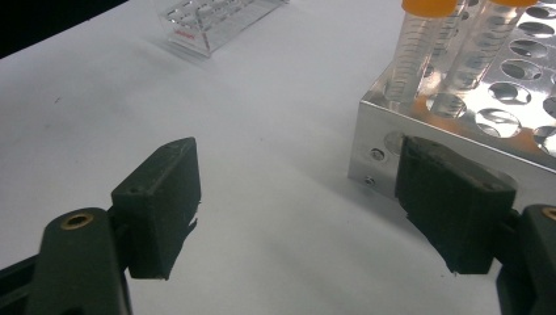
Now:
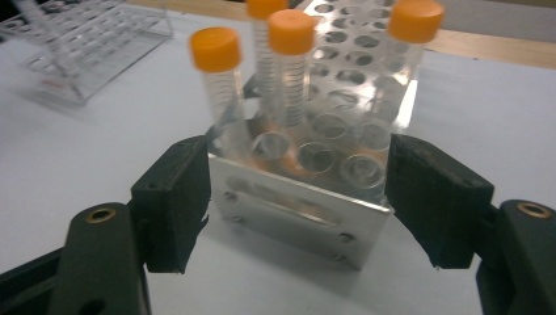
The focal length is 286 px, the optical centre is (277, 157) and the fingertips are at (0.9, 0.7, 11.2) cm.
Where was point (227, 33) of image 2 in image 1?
out of view
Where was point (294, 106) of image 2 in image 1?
[483, 68]
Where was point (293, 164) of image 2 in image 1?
[479, 127]
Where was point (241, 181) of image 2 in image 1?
[405, 138]
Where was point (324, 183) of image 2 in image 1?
[513, 148]
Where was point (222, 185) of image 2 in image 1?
[375, 141]
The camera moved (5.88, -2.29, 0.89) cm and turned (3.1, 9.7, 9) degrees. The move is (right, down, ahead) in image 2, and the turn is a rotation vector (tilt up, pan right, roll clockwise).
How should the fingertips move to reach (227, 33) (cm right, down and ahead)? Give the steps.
Match in image 1: out of view, so can't triangulate
Depth ≈ 11.8 cm
Right of the camera = (x - centre x) · depth / focal length = (227 - 277) · 11.8 / 286 = -2.1 cm
Down from the camera = (y - centre y) · depth / focal length = (33 - 157) · 11.8 / 286 = -5.1 cm
Offset = (right, down, depth) - fingertips = (-2.1, -5.1, 11.8) - (0.9, 0.7, 11.2) = (-3.0, -5.8, 0.6) cm
Between the fingers? no
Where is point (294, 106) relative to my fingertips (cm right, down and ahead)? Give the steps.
Match in image 1: (483, 68)
Lens distortion: small
Without the rotation = (483, 68) rotated by (-3.1, -9.7, -9) degrees = (401, 68)
Shift in x = 401 - 294 = 107 px
Pixels from centre = 401 - 277 = 124 px
Depth = (focal length · move right - pixels from centre · move ahead) / shift = (286 · 5.88 - 124 · 0.89) / 107 = (1681.68 - 110.36) / 107 = 1571.32 / 107 = 14.7 cm
Right of the camera = (x - centre x) · depth / focal length = (294 - 277) · 14.7 / 286 = 0.9 cm
Down from the camera = (y - centre y) · depth / focal length = (106 - 157) · 14.7 / 286 = -2.6 cm
Offset = (right, down, depth) - fingertips = (0.9, -2.6, 14.7) - (0.9, 0.7, 11.2) = (0.0, -3.3, 3.5) cm
Between the fingers? no
